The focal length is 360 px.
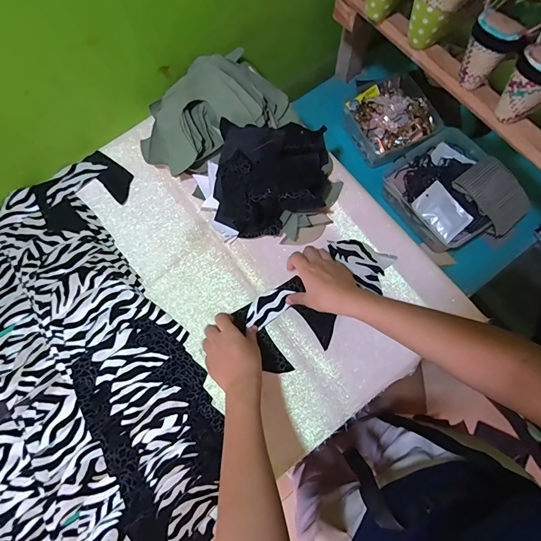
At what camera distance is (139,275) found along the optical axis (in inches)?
22.68

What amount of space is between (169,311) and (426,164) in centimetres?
57.3

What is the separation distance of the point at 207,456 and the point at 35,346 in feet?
0.996

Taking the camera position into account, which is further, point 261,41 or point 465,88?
point 261,41

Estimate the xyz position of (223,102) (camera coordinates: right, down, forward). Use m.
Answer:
(-0.077, -0.275, 0.588)

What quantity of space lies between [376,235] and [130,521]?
0.526 meters

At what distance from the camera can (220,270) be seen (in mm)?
578

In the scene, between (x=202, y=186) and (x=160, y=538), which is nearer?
(x=160, y=538)

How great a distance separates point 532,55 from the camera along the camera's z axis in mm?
414

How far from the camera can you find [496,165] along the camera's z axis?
653 millimetres

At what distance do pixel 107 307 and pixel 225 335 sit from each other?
0.204 m

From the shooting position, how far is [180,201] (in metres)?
0.612

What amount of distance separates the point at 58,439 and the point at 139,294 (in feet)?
0.738

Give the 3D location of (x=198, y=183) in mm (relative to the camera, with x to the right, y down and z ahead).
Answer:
(-122, -146, 603)

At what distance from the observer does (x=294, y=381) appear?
1.731ft

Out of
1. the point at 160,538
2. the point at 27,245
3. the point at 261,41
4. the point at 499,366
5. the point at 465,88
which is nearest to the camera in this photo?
the point at 499,366

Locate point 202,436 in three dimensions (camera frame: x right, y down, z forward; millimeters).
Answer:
(-95, 231, 500)

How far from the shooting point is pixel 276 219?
1.868 ft

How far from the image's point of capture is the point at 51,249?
0.579 metres

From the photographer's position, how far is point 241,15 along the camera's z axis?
640mm

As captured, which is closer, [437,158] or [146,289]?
[146,289]

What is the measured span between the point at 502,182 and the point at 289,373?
20.18 inches

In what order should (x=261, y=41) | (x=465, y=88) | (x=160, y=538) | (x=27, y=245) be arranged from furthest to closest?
(x=261, y=41), (x=27, y=245), (x=465, y=88), (x=160, y=538)
